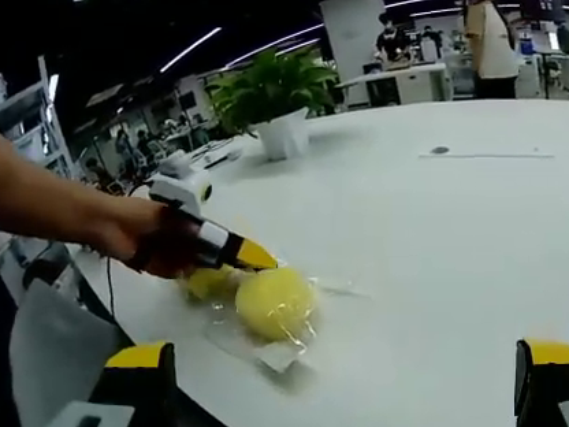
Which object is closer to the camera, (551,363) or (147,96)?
(551,363)

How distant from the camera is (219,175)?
3.301 ft

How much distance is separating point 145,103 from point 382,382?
22.058 feet

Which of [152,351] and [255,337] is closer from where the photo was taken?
[152,351]

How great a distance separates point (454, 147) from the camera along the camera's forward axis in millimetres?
562

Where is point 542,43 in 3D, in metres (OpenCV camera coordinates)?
(2.586, -1.911, 1.717)

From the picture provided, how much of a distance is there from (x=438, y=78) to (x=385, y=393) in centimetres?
334.7

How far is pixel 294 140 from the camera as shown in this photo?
2.704ft

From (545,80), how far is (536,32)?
2.065 ft

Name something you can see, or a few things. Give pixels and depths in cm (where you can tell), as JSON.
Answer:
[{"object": "grey chair", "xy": [63, 341]}, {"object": "smaller yellow block", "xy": [207, 283], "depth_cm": 38.8}, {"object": "round yellow silicone block", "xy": [276, 303], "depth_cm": 26.6}, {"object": "potted plant", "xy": [272, 101], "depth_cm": 75.4}]

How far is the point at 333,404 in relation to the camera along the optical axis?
18.7 cm

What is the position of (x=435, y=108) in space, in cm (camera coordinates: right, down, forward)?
(57.3, -42.1, 96.4)

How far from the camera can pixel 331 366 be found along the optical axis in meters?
0.22

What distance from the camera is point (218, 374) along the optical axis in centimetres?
25.3

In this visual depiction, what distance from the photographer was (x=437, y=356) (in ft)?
0.61

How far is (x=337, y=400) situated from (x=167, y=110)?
6.65 m

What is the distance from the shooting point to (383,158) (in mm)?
635

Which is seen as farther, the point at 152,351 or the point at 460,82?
the point at 460,82
